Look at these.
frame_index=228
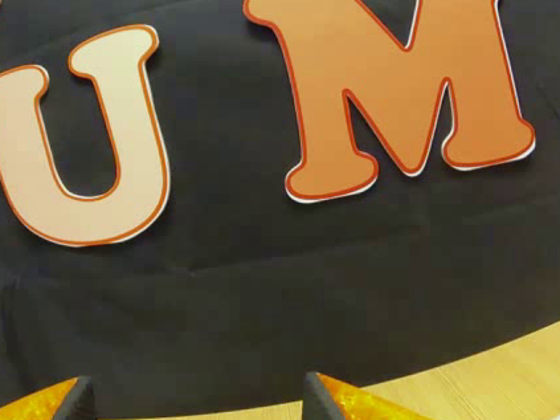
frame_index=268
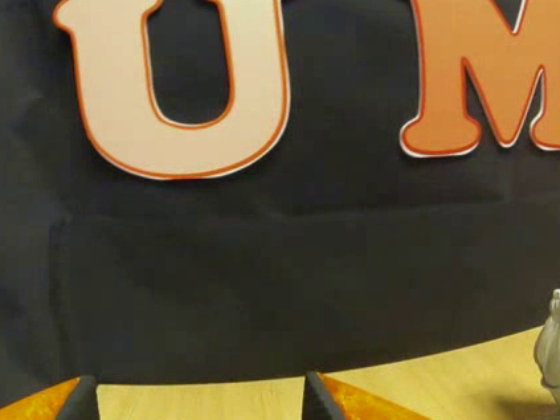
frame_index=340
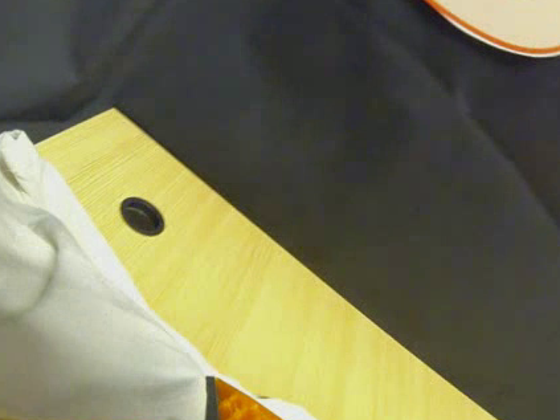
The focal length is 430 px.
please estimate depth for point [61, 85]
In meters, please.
It's roughly 0.46 meters from the lens.

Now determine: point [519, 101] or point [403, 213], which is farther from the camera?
Point [403, 213] is further away.

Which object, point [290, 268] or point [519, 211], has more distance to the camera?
Point [290, 268] is the more distant one.

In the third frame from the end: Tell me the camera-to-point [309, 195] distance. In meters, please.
Estimated at 0.55 meters.

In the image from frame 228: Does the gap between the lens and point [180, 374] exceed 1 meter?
No.

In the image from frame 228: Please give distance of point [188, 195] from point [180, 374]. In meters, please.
It comes to 0.34 meters.

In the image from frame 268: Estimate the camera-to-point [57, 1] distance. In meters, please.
0.50 meters or so.

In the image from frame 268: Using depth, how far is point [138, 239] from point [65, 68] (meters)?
Estimated: 0.31 meters.

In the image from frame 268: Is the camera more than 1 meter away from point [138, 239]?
No.

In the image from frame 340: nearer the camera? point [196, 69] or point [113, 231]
It looks like point [113, 231] is nearer.

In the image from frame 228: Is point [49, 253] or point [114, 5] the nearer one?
Looks like point [114, 5].

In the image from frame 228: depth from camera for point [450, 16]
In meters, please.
Maybe 0.50 meters.

